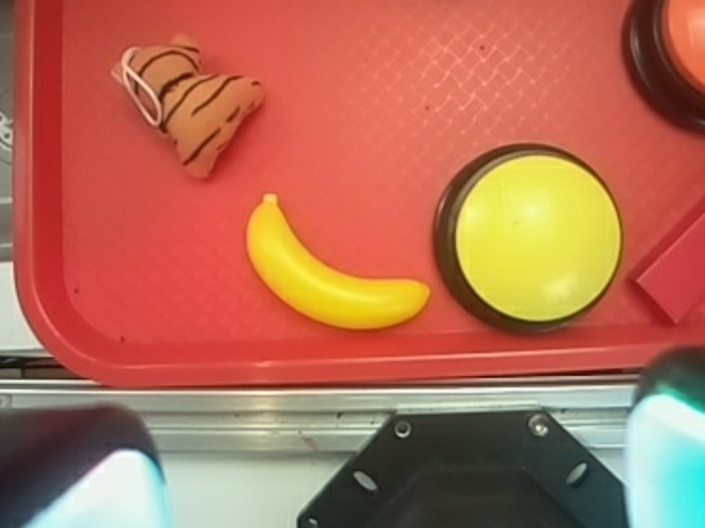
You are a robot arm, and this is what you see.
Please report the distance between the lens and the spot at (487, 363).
About 287 mm
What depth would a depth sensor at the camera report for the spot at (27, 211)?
About 302 mm
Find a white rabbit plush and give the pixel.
The camera can't see the white rabbit plush from here.
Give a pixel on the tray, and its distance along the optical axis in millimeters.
(76, 253), 311 mm
